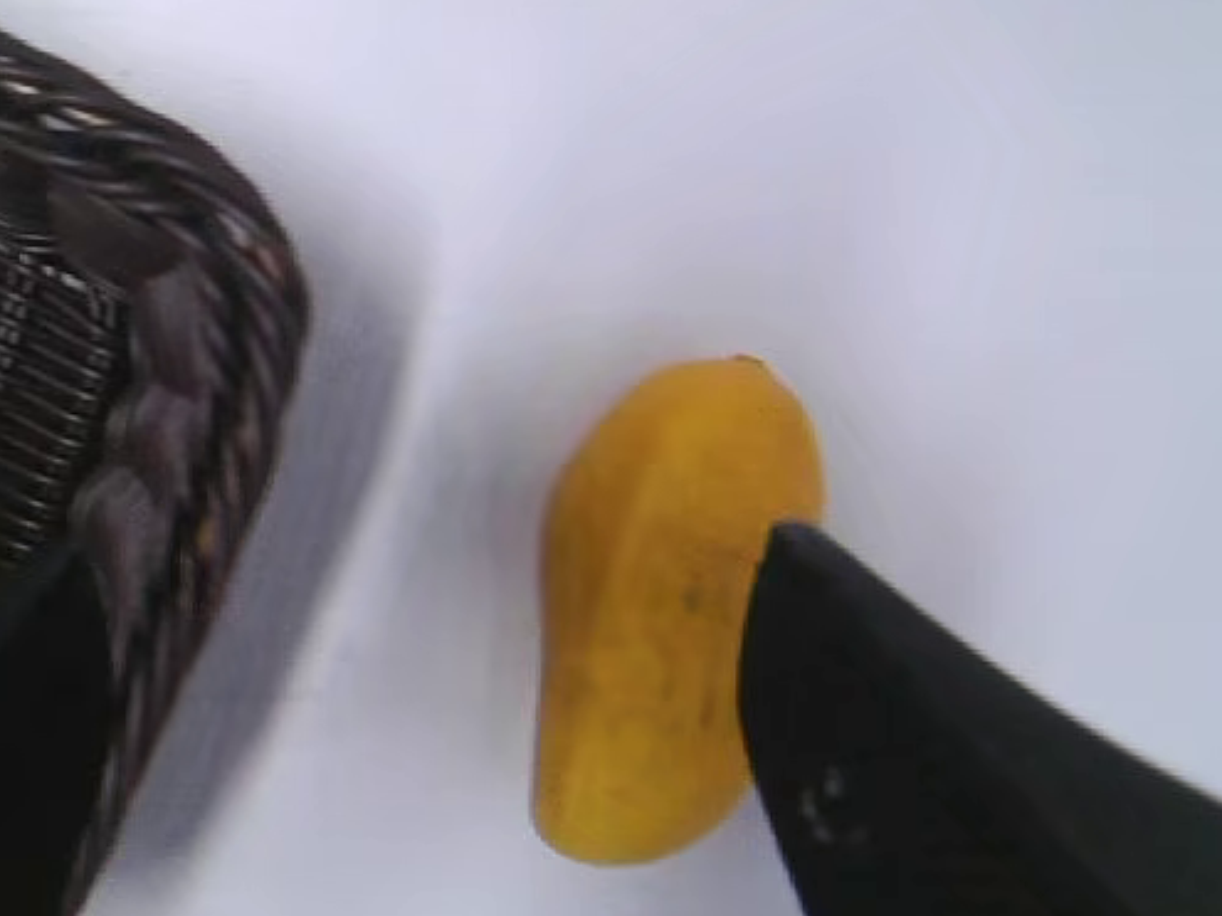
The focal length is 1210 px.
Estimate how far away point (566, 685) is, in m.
0.246
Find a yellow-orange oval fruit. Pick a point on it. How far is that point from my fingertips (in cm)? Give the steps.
Where the fingertips would meet: at (435, 633), depth ≈ 12.1 cm
Yellow-orange oval fruit: at (665, 509), depth ≈ 23.9 cm
Forward = object depth - fingertip depth = 23.9 - 12.1 = 11.8 cm
Right of the fingertips ≈ 4.4 cm
Down from the fingertips ≈ 0.0 cm
Straight-line distance = sqrt(forward^2 + right^2 + down^2) = sqrt(11.8^2 + 4.4^2 + 0.0^2) = 12.6 cm
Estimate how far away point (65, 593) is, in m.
0.105
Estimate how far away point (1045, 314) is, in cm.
29.0
